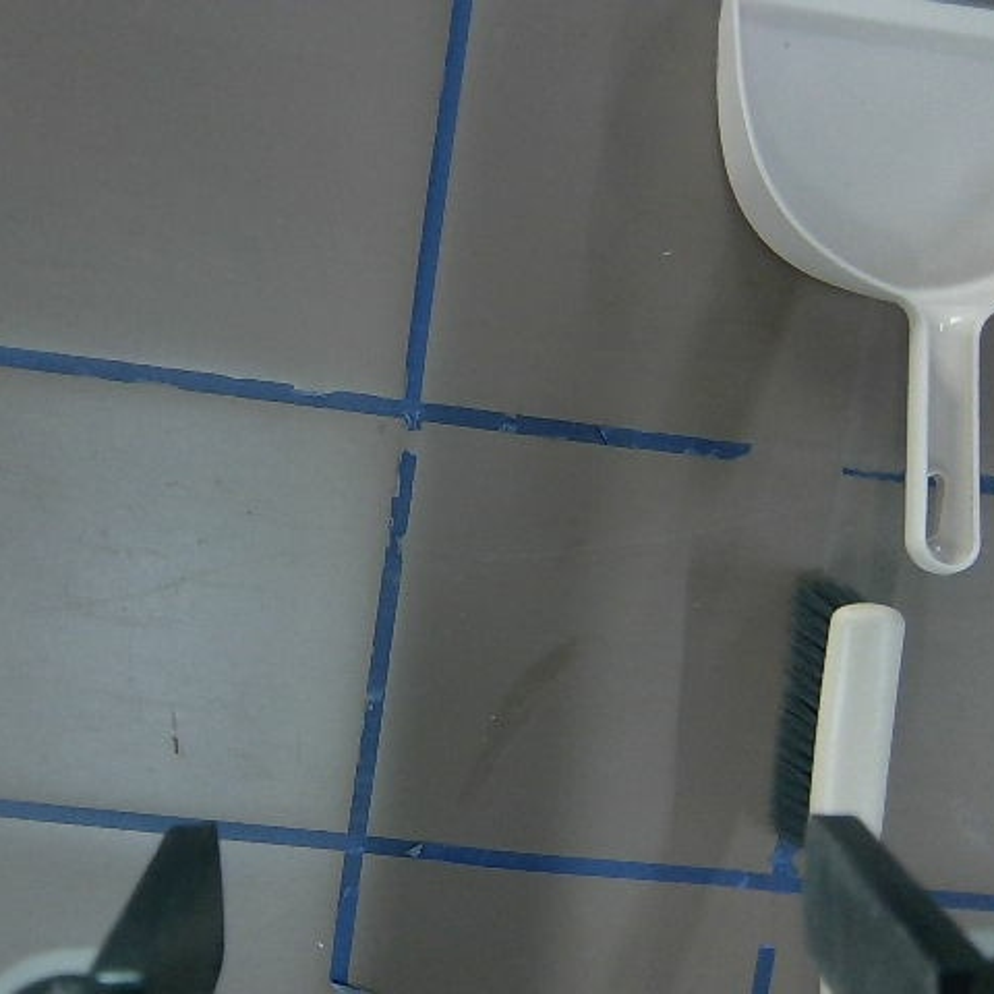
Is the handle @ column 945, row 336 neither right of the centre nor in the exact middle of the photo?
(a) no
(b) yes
a

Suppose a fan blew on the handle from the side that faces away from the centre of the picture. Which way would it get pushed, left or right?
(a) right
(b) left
b

